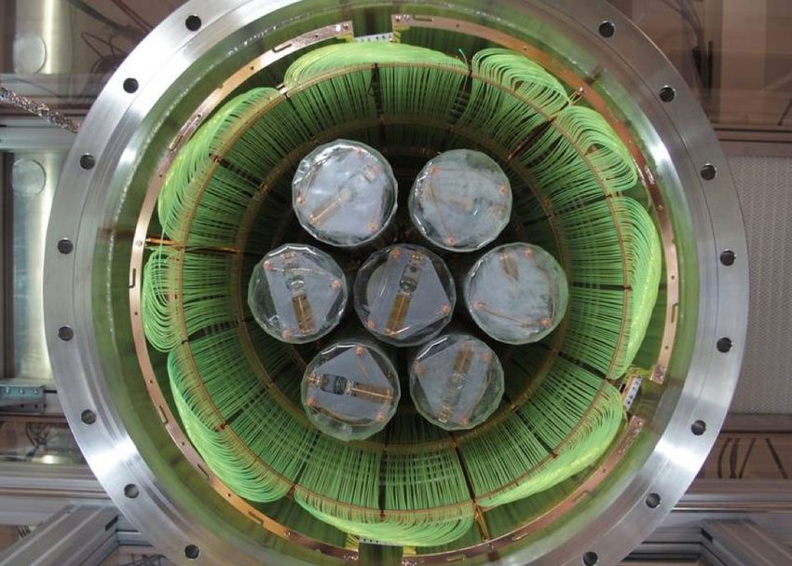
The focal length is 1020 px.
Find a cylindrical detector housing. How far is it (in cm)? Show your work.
Position in the image: (345, 194)
Opposite edges: (317, 147), (372, 241)
Apparent span = sqrt((372 - 317)^2 + (241 - 147)^2) = 109 px
Actual span ≈ 10.4 cm
Depth = focal length * actual span / apparent span = 1020 * 10.4 / 109 = 97.3 cm
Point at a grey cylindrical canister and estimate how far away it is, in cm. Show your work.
Position in the image: (350, 390)
Opposite edges: (331, 435), (372, 341)
Apparent span = sqrt((372 - 331)^2 + (435 - 341)^2) = 103 px
Actual span ≈ 10.1 cm
Depth = focal length * actual span / apparent span = 1020 * 10.1 / 103 = 100.0 cm
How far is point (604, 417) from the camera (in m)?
1.016
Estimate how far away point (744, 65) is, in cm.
149.4
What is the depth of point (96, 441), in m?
1.001
